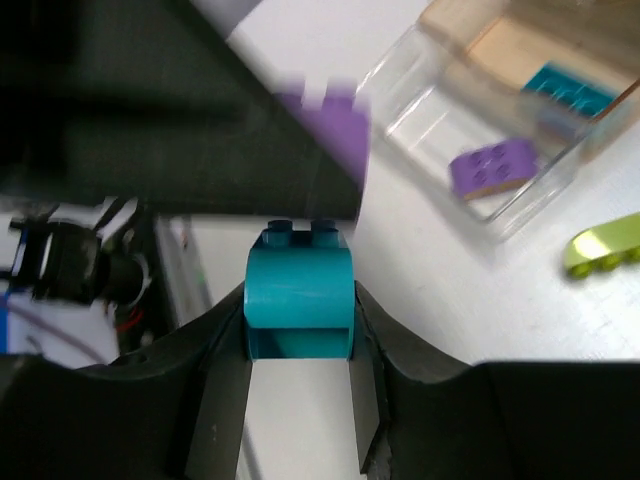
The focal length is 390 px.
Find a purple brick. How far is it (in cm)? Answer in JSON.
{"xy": [490, 168], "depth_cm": 28.9}
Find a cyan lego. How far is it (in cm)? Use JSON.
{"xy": [298, 295], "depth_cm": 11.1}
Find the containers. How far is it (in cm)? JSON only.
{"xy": [500, 120], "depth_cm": 31.4}
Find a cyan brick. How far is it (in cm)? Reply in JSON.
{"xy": [571, 88], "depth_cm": 27.3}
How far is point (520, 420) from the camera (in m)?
0.031
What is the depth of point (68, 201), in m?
0.080
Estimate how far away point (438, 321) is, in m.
0.301
